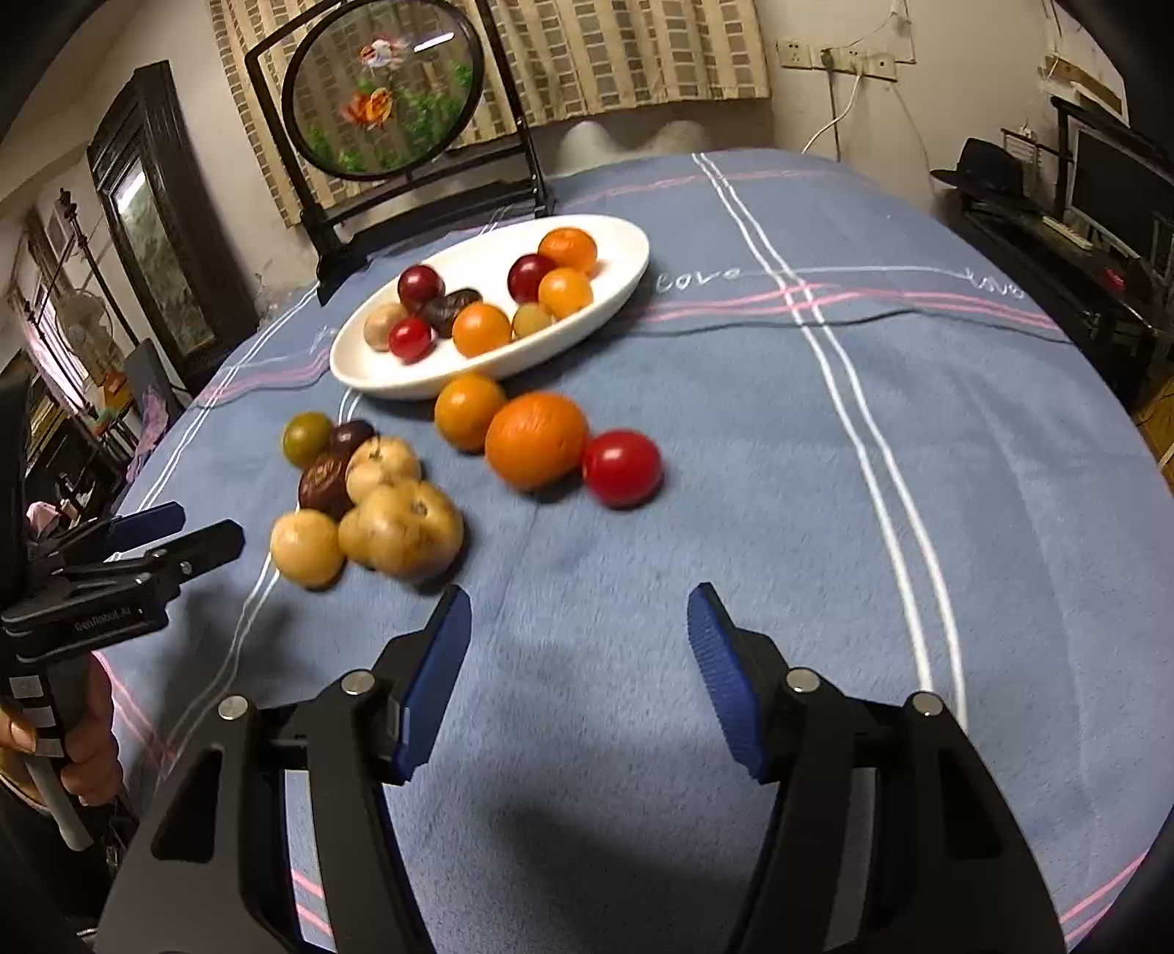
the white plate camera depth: 15 inches.
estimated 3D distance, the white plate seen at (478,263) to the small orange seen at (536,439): 12 inches.
